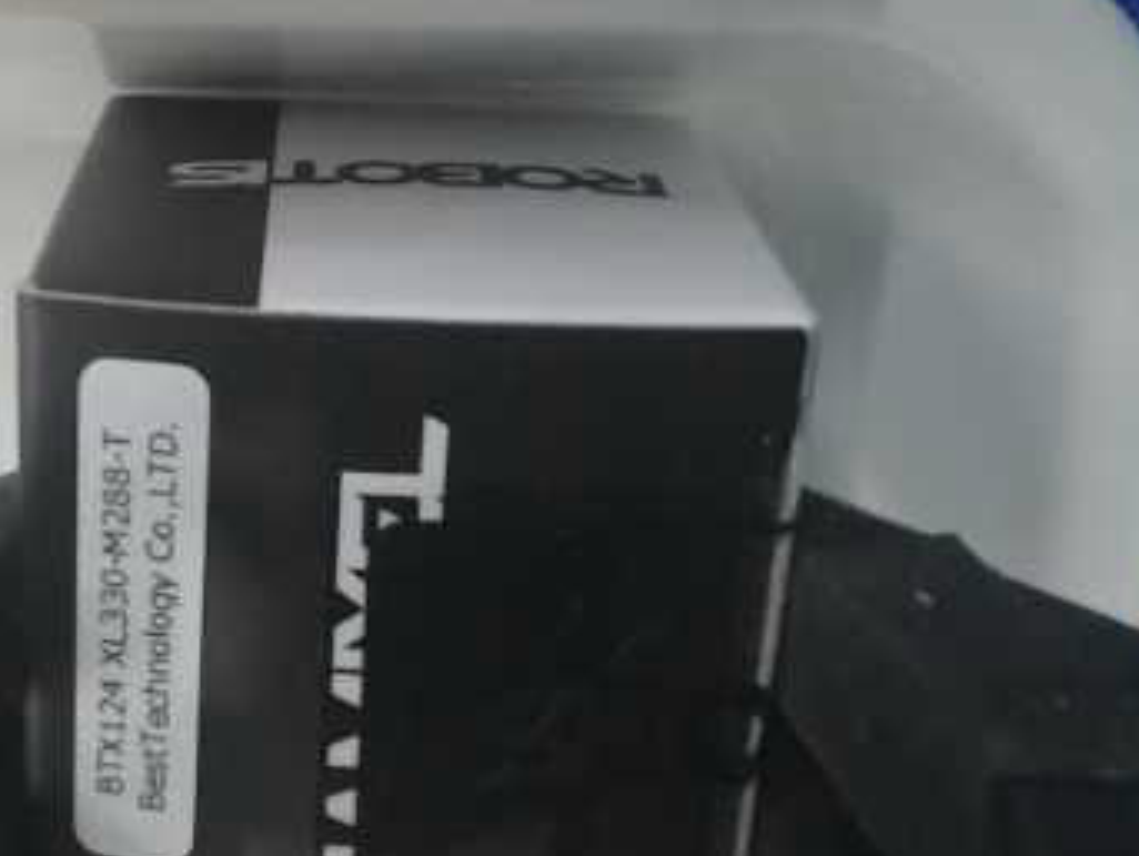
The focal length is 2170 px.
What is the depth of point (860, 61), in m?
0.161
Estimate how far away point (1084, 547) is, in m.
0.175
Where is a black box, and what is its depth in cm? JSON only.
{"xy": [407, 398], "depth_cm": 12.5}
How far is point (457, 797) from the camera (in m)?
0.135
